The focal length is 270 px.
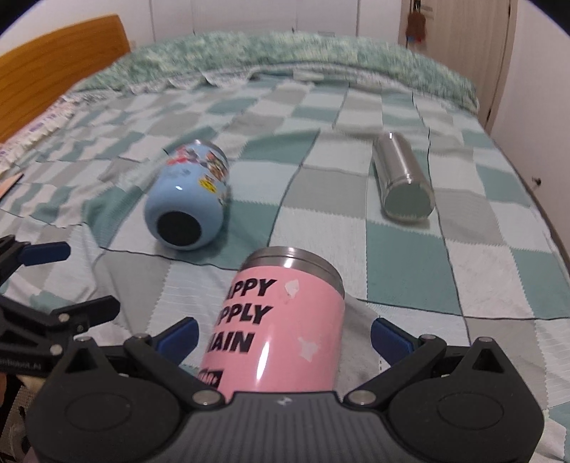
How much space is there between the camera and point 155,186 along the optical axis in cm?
22.4

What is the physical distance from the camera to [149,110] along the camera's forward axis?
597 millimetres

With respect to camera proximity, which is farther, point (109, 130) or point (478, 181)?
point (109, 130)

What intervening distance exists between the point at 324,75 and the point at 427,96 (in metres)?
0.33

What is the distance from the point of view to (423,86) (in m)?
0.63

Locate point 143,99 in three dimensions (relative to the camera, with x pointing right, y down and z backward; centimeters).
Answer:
(-47.9, -52.4, -66.8)

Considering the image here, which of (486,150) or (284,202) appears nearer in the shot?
(284,202)

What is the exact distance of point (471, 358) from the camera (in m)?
0.07

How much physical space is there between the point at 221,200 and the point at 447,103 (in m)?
0.80

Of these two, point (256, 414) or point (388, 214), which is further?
point (388, 214)

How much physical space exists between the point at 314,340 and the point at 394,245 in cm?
17.5

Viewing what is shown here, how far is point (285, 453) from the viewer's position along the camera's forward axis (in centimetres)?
4.0

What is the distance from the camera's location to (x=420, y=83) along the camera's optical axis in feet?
2.08

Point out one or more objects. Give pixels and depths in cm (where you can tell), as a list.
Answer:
- pink cup (281,321): 13.0 cm
- wooden headboard (53,68)

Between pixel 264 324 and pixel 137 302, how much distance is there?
0.15 m

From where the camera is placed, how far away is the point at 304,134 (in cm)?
41.0

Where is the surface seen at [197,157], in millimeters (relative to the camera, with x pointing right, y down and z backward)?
(-92, -101, -246)

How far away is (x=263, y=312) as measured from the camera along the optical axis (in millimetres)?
133
